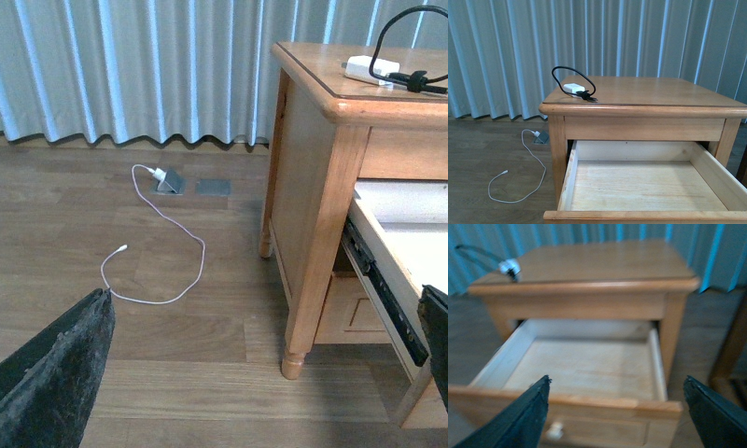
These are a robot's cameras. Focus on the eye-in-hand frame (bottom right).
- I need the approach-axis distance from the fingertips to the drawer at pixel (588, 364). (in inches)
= 11.4
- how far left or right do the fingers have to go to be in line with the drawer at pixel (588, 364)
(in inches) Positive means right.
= -1.3
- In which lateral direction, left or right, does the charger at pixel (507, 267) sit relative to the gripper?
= left
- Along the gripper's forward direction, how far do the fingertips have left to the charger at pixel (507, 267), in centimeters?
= 35.6
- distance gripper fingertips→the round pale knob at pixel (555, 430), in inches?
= 9.5
